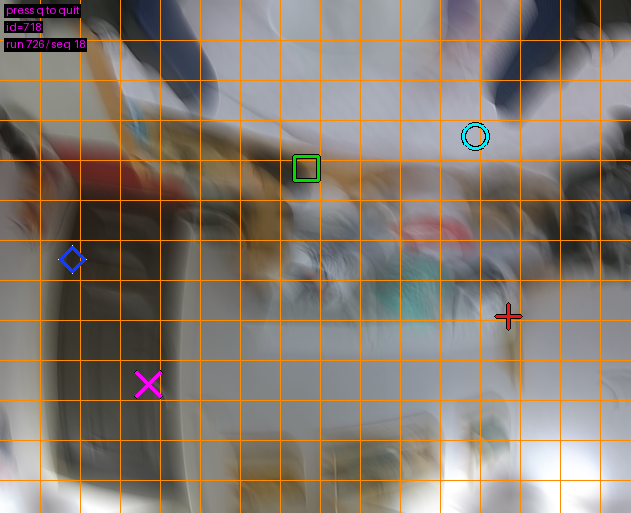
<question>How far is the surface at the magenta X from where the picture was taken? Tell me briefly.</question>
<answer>Roughly 1.76 meters from the viewpoint.</answer>
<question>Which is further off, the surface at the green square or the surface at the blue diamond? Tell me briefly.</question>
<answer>The surface at the blue diamond, I'd say.</answer>
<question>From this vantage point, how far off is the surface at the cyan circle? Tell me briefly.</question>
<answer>Looks like 0.48 meters.</answer>
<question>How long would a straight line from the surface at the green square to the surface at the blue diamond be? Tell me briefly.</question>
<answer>Estimated: 1.97 meters.</answer>
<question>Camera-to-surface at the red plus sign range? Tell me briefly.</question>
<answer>Maybe 2.15 meters.</answer>
